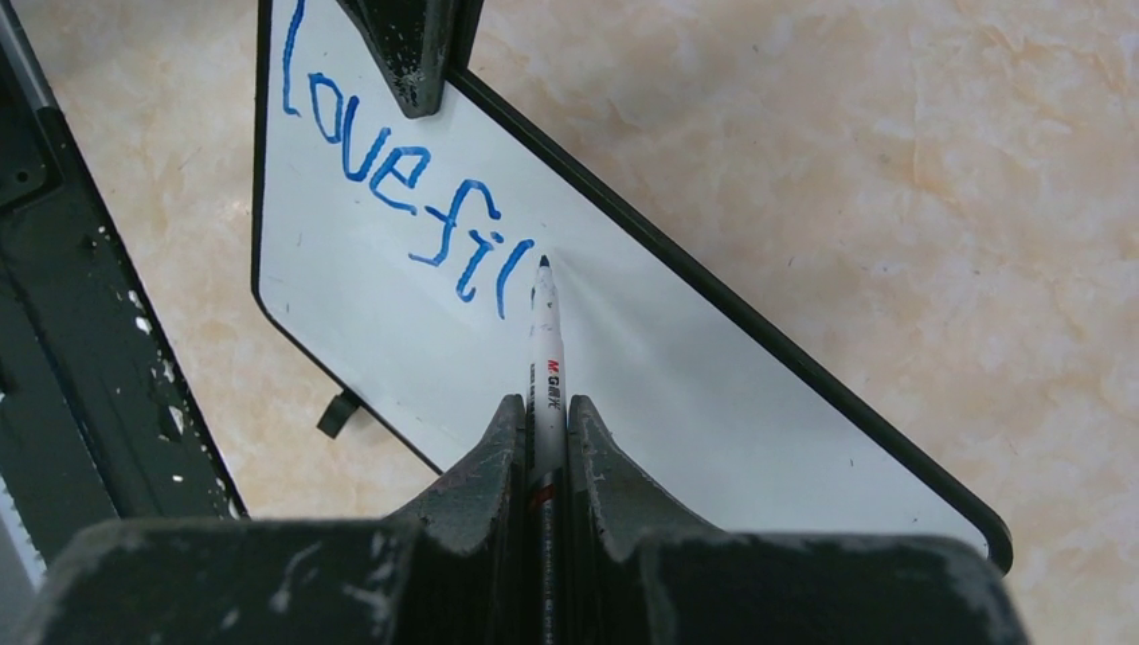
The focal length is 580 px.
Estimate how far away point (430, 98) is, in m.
0.177
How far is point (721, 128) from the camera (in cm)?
34.6
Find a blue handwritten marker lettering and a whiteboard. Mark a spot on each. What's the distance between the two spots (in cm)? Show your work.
Blue handwritten marker lettering: at (319, 81), depth ~ 20.3 cm
Whiteboard: at (417, 208), depth ~ 21.4 cm
Difference in the image plane ~ 5.4 cm
Depth difference = 21.4 - 20.3 = 1.1 cm
Straight-line distance = sqrt(difference in the image plane**2 + depth difference**2) = sqrt(5.4**2 + 1.1**2) = 5.5 cm
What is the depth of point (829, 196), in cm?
34.5
